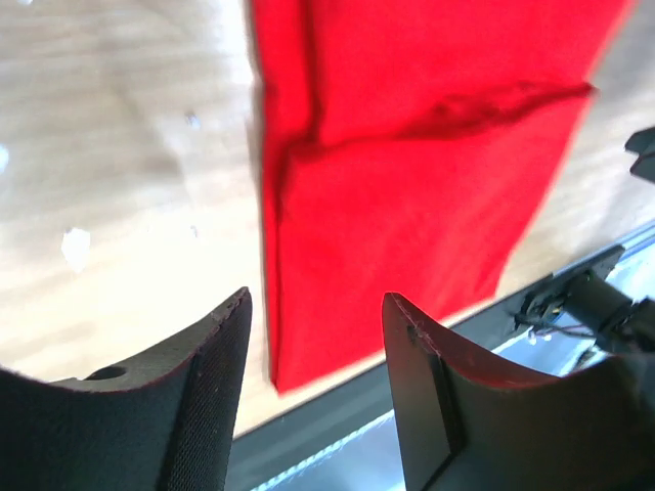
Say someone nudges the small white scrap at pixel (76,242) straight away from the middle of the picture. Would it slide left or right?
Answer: left
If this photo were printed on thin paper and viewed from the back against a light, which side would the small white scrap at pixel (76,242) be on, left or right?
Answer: right
